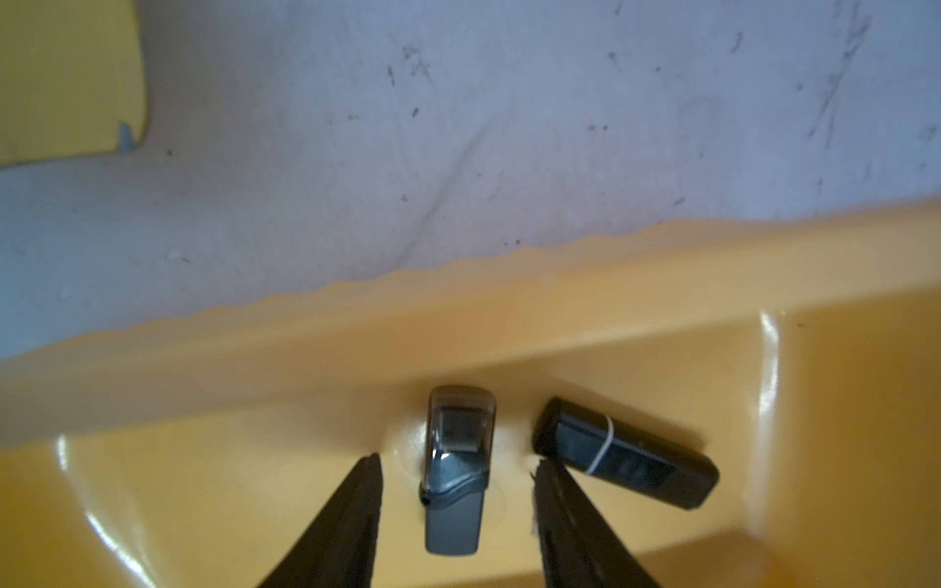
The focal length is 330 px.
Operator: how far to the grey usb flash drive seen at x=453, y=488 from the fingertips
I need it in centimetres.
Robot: 0.6 cm
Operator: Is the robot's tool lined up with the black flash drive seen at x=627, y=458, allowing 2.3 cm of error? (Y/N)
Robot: N
